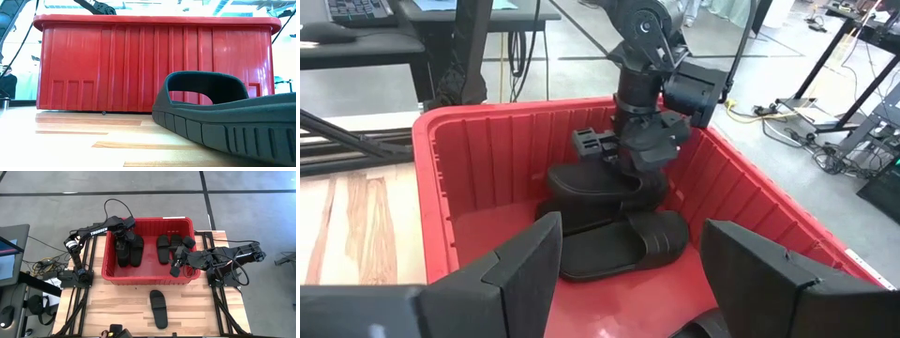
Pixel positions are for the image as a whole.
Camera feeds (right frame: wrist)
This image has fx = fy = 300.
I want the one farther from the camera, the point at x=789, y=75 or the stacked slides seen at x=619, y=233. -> point at x=789, y=75
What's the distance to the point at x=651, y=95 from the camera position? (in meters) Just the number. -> 0.40
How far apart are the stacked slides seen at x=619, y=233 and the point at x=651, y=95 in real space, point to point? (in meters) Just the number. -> 0.25
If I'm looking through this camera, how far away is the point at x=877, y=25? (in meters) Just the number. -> 2.23
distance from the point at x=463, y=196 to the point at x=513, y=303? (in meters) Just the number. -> 0.48
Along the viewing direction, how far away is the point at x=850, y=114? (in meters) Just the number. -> 2.72
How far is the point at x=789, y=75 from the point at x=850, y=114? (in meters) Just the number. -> 1.44
